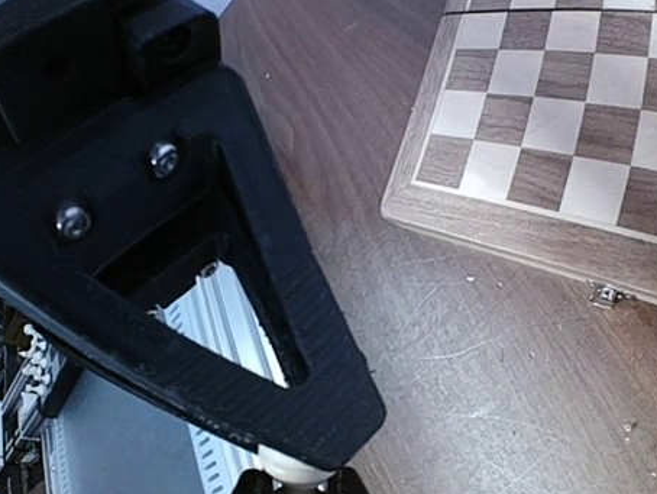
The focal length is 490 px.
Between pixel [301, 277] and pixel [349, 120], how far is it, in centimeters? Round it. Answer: 31 centimeters
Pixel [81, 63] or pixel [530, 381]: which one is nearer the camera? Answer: Pixel [81, 63]
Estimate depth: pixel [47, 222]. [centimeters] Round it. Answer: 7 centimeters
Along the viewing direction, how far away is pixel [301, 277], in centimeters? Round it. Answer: 9 centimeters
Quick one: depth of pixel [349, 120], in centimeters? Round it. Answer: 38 centimeters
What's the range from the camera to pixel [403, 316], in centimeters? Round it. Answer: 30 centimeters
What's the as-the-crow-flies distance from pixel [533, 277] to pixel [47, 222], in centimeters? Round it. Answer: 24 centimeters
